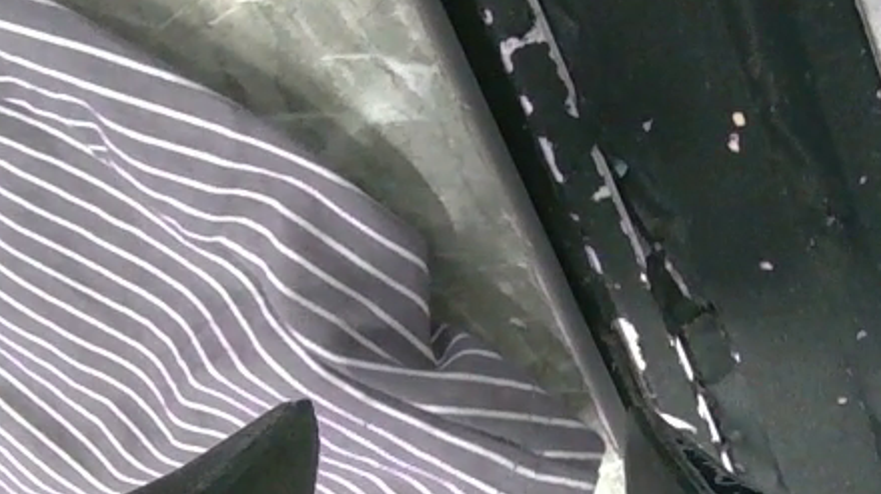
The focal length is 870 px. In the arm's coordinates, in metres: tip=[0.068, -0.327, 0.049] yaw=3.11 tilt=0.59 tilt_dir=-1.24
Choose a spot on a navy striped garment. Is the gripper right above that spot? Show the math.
Navy striped garment: at (43, 273)
Going straight down, the gripper lands at: (511, 358)
Error right in the image ≈ -0.115 m
Error up in the image ≈ 0.008 m
Image right, in the arm's axes = (cos(yaw), sin(yaw)) = (cos(3.11), sin(3.11)) = (-1.000, 0.032)
Image up, in the arm's axes = (-sin(yaw), cos(yaw)) = (-0.032, -1.000)
Move = error right * image right + error up * image up = -0.115 * (-1.000, 0.032) + 0.008 * (-0.032, -1.000) = (0.115, -0.012) m
New position = tip + move = (0.068, -0.327) + (0.115, -0.012) = (0.183, -0.339) m
Distance to move = sqrt(0.115^2 + (-0.012)^2) = 0.116 m
Lined up (within 0.02 m)? 0.116 >= 0.02, so no
